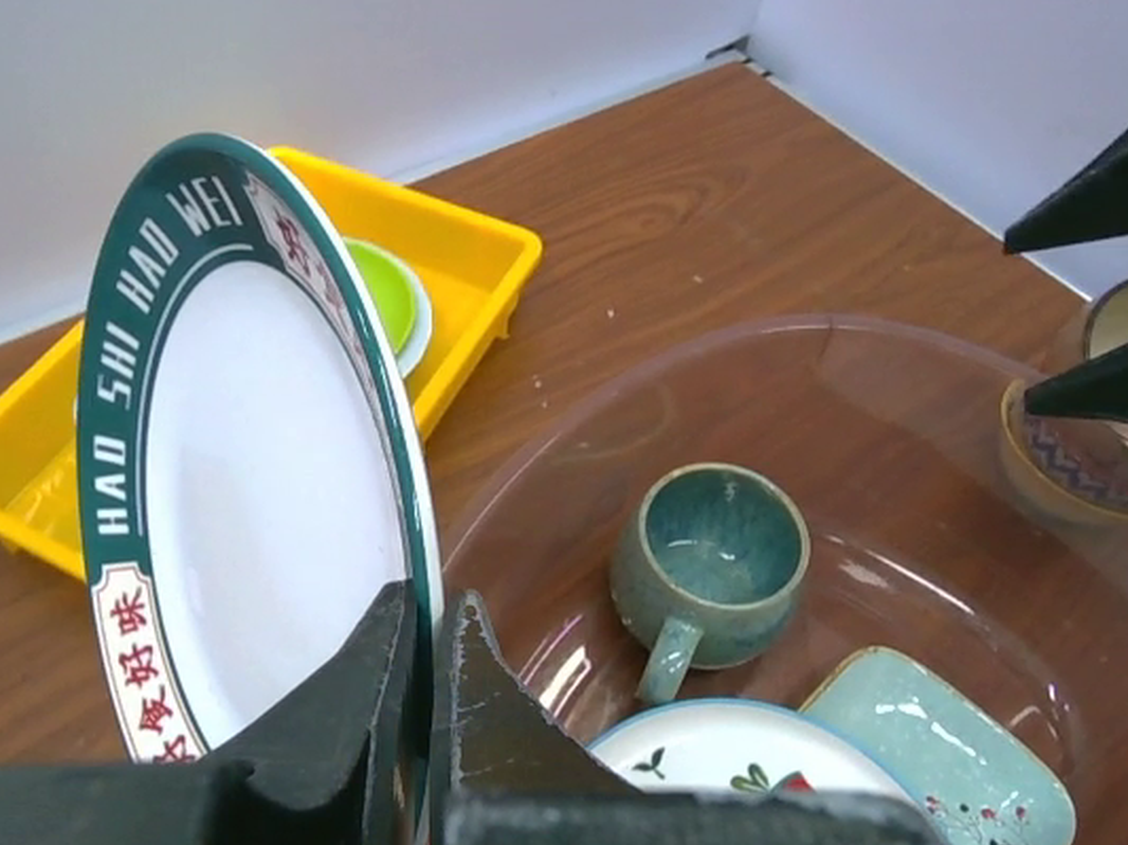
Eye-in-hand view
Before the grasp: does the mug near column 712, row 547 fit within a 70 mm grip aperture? No.
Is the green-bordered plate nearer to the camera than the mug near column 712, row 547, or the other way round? The green-bordered plate.
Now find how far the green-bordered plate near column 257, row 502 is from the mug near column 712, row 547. About 356 mm.
